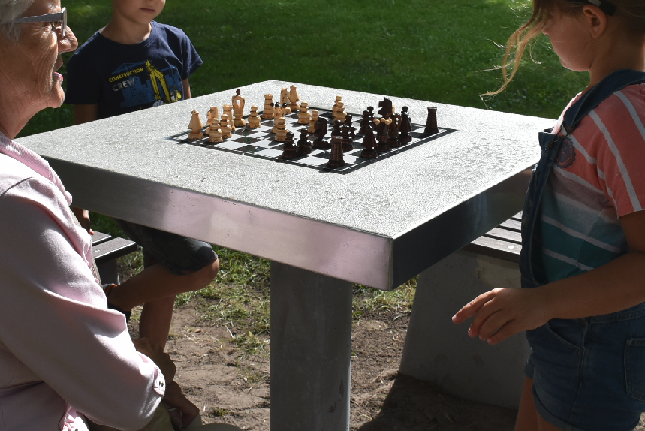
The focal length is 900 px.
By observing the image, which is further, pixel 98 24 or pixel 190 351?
pixel 98 24

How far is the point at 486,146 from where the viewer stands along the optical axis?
9.65 feet

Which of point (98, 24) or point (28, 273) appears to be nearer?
point (28, 273)

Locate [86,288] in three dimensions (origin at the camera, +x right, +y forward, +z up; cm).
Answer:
(-43, 165, -13)

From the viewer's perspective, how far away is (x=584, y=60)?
2140 mm

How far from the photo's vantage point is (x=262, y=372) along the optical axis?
4036 millimetres

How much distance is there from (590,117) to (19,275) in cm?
125

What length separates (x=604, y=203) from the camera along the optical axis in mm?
2044

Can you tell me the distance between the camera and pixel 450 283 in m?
3.84

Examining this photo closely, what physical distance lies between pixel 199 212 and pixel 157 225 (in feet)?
0.67

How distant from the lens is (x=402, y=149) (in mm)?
2923

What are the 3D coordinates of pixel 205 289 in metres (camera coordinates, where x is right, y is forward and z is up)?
(-0.62, 4.78, -0.39)

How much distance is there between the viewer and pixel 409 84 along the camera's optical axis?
26.6 ft

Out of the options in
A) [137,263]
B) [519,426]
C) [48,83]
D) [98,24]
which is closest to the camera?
[48,83]

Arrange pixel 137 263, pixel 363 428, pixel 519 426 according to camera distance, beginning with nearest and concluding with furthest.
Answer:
pixel 519 426, pixel 363 428, pixel 137 263

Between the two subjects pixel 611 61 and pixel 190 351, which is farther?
pixel 190 351

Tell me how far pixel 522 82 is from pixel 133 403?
7.40m

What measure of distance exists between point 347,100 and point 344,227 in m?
1.78

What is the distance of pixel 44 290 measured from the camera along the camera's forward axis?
1558 mm

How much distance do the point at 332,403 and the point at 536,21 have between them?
134cm

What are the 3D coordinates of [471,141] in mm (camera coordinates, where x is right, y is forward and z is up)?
(502, 3020, 251)

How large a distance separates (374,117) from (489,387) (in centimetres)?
142

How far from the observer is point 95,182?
2602mm
